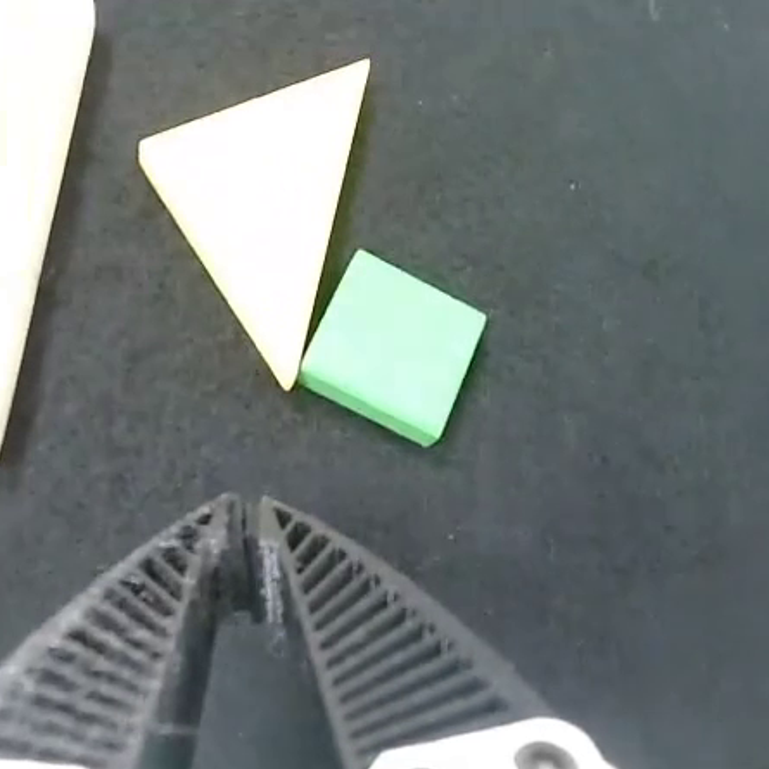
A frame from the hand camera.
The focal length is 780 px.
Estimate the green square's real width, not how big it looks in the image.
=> Around 3.6 cm
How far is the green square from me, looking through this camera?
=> Around 18.0 cm
